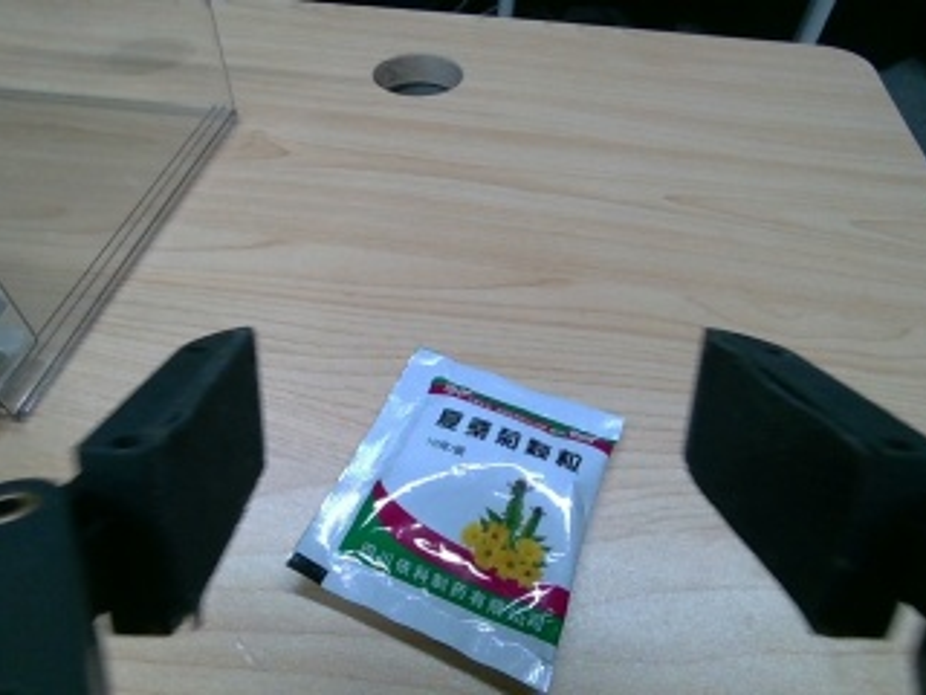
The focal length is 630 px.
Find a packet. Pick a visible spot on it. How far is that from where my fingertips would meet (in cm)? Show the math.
Where the fingertips would meet: pixel (474, 383), depth ≈ 11.2 cm
Packet: pixel (449, 528), depth ≈ 16.7 cm
Ahead = object depth − fingertip depth = 16.7 − 11.2 = 5.5 cm
Right of the fingertips ≈ -0.2 cm
Down from the fingertips ≈ 4.2 cm
Distance = √(ahead² + right² + down²) = √(5.5² + (-0.2)² + 4.2²) = 6.9 cm
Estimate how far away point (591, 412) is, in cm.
19.7
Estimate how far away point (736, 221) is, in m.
0.264
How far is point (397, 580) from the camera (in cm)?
16.0
